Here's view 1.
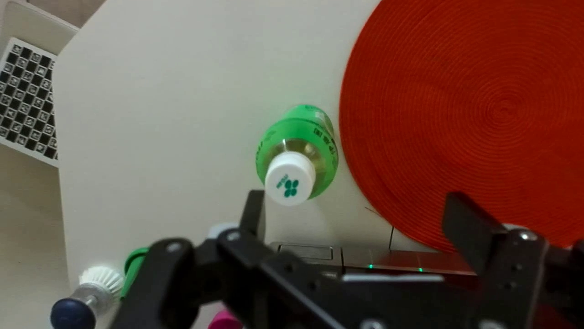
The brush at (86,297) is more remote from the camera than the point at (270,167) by 0.220 m.
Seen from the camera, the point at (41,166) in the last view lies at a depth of 0.660 m.
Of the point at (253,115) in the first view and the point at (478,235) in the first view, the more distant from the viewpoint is the point at (253,115) in the first view.
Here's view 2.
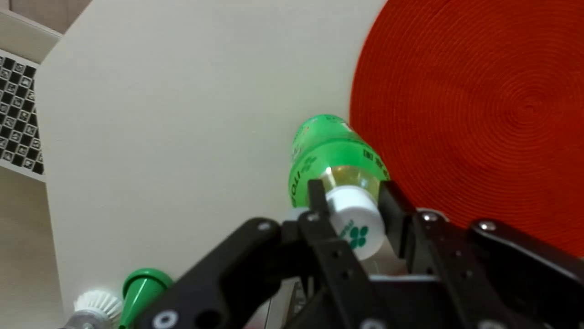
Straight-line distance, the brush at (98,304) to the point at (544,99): 0.564 m.
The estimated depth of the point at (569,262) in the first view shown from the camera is 0.110 m.
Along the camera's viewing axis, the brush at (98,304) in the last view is 0.421 m out.
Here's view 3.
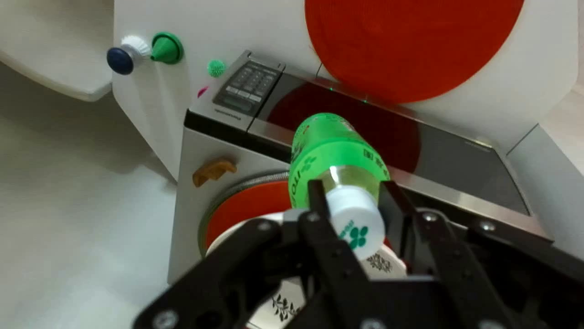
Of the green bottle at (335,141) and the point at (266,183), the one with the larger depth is the point at (266,183).
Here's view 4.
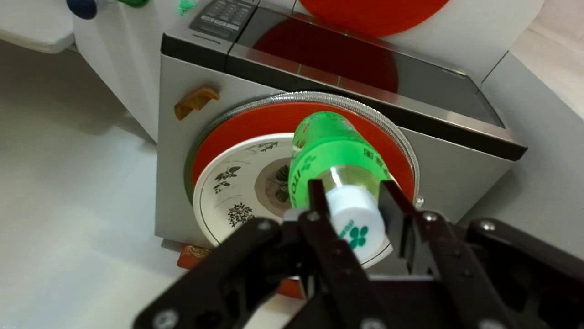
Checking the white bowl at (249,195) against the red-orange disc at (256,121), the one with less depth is the red-orange disc.
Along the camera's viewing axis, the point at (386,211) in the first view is 0.415 m out.
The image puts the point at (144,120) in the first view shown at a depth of 0.413 m.
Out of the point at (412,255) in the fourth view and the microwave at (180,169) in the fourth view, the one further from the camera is the microwave at (180,169) in the fourth view.
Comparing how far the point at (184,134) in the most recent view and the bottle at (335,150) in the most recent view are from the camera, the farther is the point at (184,134) in the most recent view.
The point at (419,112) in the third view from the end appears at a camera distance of 0.355 m.
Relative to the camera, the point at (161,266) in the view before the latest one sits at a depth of 0.775 m.
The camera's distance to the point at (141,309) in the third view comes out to 0.694 m.
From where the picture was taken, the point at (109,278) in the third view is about 0.720 m away.
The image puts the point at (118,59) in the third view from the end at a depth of 0.360 m.
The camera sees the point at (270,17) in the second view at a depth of 0.341 m.
